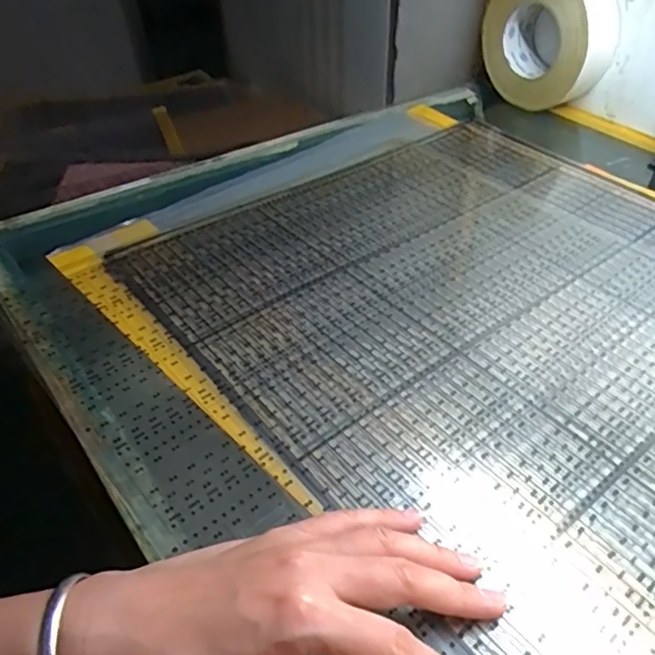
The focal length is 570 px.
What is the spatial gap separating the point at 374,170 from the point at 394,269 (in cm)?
17.1

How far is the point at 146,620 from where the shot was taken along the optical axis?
22.1 cm

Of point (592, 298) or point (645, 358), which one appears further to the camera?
point (592, 298)

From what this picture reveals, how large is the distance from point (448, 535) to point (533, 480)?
5.9 cm

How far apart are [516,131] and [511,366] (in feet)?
1.69

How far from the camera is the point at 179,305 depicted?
42.5 centimetres

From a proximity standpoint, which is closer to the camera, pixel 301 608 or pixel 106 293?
pixel 301 608

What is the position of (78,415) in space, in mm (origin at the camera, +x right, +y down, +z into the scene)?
(-150, 54, 354)

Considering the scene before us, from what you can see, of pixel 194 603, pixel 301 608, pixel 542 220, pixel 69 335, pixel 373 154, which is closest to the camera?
pixel 301 608

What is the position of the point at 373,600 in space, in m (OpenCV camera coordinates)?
(0.019, 0.112, 0.229)

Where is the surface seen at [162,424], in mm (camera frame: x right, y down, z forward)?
(-97, 57, 343)

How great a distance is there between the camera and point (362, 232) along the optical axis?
0.49m

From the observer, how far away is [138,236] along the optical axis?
0.50 m

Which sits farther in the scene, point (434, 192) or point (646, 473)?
point (434, 192)

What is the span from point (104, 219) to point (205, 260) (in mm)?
129

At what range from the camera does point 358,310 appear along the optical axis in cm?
41.2

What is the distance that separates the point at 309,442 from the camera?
32.6 centimetres

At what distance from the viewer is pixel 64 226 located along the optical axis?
0.53 m

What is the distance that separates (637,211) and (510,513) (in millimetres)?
357

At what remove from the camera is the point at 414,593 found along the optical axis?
0.23 metres

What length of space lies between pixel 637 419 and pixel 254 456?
0.23 m

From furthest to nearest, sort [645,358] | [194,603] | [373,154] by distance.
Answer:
[373,154] → [645,358] → [194,603]

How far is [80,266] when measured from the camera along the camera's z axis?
1.539ft
